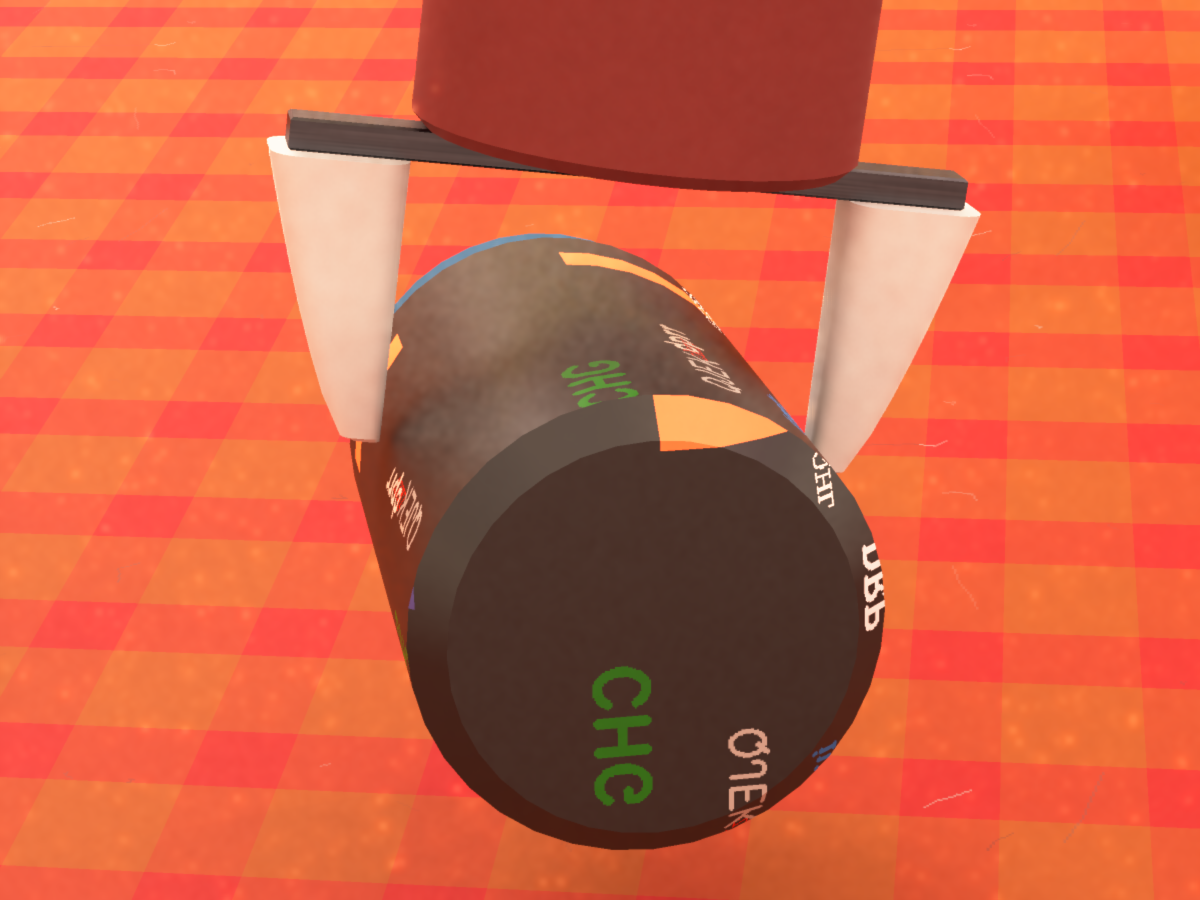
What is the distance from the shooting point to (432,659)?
0.462 m

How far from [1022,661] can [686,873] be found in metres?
0.108

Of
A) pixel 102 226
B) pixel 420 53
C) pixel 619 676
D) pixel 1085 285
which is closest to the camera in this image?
pixel 619 676

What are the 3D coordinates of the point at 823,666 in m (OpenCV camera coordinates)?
(0.038, 0.036, 0.472)

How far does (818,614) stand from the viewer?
46.9cm

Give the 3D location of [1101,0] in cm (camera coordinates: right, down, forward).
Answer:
(18.2, -16.3, 101.8)

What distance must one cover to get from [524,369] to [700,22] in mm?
67

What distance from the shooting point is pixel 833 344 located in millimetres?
524

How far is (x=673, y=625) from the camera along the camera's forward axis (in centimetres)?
46.5

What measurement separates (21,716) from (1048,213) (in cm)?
37.0

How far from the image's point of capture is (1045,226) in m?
0.850

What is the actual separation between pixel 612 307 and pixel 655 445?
64 millimetres

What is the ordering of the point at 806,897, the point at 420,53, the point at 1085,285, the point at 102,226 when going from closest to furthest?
1. the point at 420,53
2. the point at 806,897
3. the point at 1085,285
4. the point at 102,226

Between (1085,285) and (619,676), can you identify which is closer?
(619,676)

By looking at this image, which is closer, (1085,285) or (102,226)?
(1085,285)

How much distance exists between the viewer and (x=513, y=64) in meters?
0.474

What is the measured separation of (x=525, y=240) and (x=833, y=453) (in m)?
0.081

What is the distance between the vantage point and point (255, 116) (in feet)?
3.141

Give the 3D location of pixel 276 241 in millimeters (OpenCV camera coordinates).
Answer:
(-100, -64, 866)

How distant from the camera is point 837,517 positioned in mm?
466

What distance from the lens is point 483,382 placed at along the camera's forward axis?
0.491 meters

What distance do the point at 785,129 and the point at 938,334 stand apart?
12.55 inches
